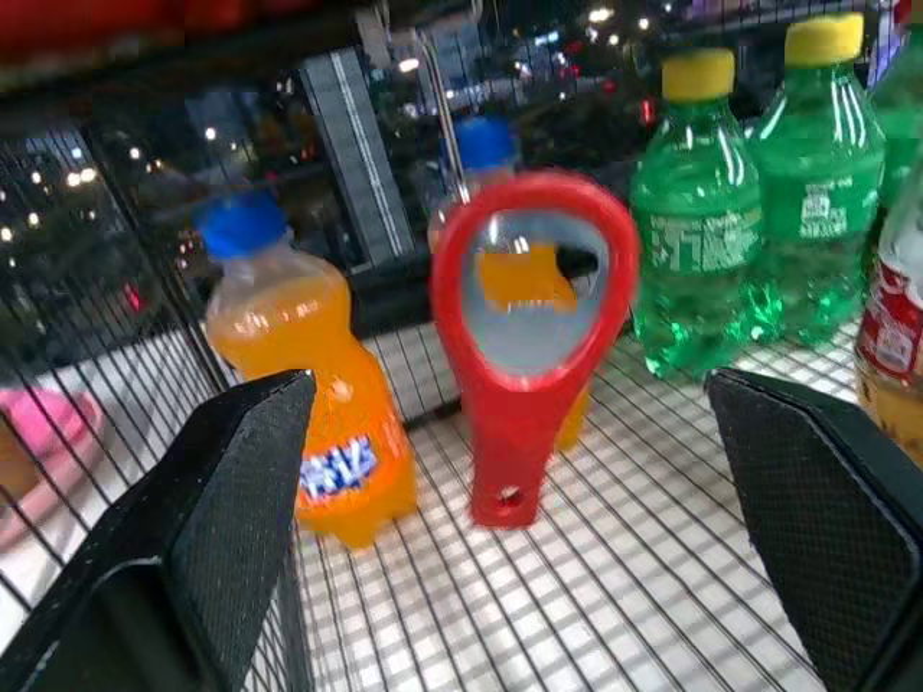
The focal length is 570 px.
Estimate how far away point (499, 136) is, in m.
0.238
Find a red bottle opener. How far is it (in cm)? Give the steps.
Pixel: (517, 411)
Endpoints: (434, 318), (591, 371)
Size in pixels = sqrt((591 - 434)^2 + (371 - 318)^2) = 166 px
Real size ≈ 3.8 cm
Distance = focal length * real size / size in pixels = 570 * 3.8 / 166 = 13.0 cm
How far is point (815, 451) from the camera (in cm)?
7.2
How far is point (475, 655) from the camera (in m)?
0.207
